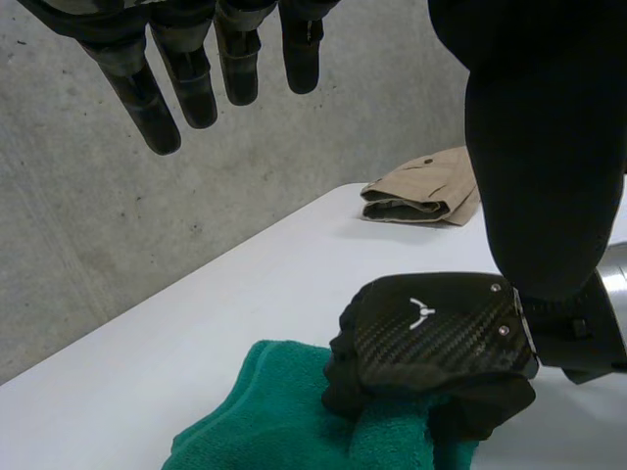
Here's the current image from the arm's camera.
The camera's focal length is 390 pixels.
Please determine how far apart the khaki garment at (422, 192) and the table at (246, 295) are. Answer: 0.322 m
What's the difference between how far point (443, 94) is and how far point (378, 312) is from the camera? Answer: 1.169 m
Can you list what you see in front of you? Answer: Robot hands, green cloth, folded tan fabric, white table, concrete wall
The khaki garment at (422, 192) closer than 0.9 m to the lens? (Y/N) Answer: Y
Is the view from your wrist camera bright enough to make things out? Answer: Yes, it's well lit
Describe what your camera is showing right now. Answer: A black robotic hand rests on a green cloth on a white table, with black fingers hanging into view from above and a folded tan fabric item near a concrete wall.
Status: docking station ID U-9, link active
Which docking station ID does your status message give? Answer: U-9
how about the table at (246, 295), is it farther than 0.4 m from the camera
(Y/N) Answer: Y
